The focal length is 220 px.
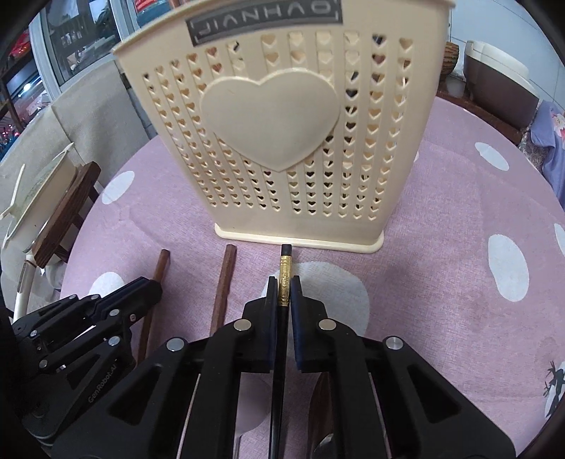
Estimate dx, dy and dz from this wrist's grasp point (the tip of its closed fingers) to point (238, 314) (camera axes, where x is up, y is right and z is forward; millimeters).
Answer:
(-19, -30, 3)

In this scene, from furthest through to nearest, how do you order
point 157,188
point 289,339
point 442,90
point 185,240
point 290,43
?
point 442,90 > point 157,188 > point 185,240 > point 289,339 > point 290,43

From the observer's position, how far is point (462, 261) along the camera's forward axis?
126 mm

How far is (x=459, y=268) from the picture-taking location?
124 millimetres

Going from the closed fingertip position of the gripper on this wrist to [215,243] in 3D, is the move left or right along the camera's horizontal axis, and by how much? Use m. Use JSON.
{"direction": "left", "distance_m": 0.056}

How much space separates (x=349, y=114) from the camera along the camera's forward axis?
7.1 cm

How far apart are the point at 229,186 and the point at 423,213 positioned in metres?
0.156

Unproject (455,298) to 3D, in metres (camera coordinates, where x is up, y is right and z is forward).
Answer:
(-0.050, 0.122, 0.112)

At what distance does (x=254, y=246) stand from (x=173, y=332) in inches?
3.53

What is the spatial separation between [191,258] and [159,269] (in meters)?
0.031

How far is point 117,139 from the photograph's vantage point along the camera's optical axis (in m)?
0.626

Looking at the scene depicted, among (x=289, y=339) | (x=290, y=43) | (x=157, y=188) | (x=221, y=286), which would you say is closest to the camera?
(x=290, y=43)

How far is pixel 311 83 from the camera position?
62mm

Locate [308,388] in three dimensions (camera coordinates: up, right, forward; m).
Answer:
(-0.092, 0.015, 0.099)

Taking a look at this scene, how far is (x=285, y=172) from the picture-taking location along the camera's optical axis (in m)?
0.104

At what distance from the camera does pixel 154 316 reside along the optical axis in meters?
0.136

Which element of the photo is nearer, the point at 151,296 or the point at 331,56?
the point at 331,56

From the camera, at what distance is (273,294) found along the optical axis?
0.335 ft

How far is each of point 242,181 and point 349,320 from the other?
0.104m

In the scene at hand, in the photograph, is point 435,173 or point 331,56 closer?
point 331,56

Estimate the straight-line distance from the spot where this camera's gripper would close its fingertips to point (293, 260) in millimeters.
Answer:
27

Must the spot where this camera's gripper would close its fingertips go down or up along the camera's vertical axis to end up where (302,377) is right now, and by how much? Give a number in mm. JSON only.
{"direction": "down", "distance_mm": 49}

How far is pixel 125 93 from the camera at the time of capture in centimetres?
56.0

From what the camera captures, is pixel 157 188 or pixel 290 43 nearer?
pixel 290 43

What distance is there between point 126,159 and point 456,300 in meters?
1.035

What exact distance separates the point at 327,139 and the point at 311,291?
9.3 cm

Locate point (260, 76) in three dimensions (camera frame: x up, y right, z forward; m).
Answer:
(0.054, -0.008, 0.063)
